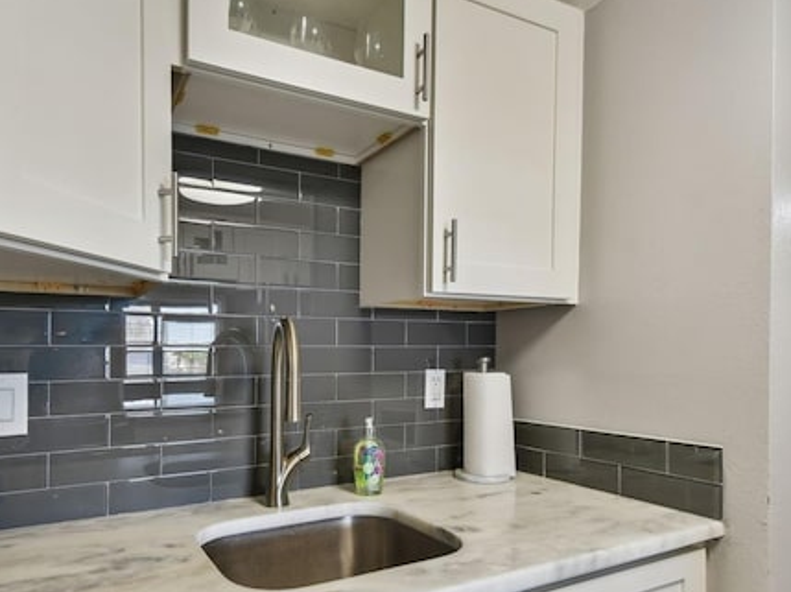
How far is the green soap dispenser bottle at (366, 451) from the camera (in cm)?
139.3
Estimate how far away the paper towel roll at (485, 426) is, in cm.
151.1
